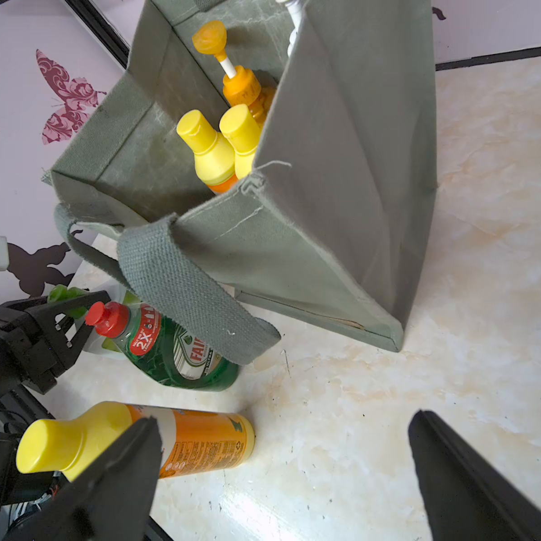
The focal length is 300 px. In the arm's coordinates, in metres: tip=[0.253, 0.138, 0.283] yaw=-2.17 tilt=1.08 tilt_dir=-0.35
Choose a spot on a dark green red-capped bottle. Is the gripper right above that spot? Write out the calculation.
Dark green red-capped bottle: pixel (168, 346)
Where the gripper would land: (398, 455)
Gap right in the image ≈ -0.203 m
Gap up in the image ≈ 0.089 m
Image right, in the arm's axes = (cos(yaw), sin(yaw)) = (cos(-2.17), sin(-2.17)) = (-0.564, -0.826)
Image up, in the arm's axes = (-sin(yaw), cos(yaw)) = (0.826, -0.564)
Move = gap right * image right + gap up * image up = -0.203 * (-0.564, -0.826) + 0.089 * (0.826, -0.564) = (0.188, 0.117) m
Goal = tip + move = (0.253, 0.138) + (0.188, 0.117) = (0.441, 0.255) m
Distance to move = sqrt(0.188^2 + 0.117^2) = 0.221 m
Lined up (within 0.02 m)? 0.221 >= 0.02, so no
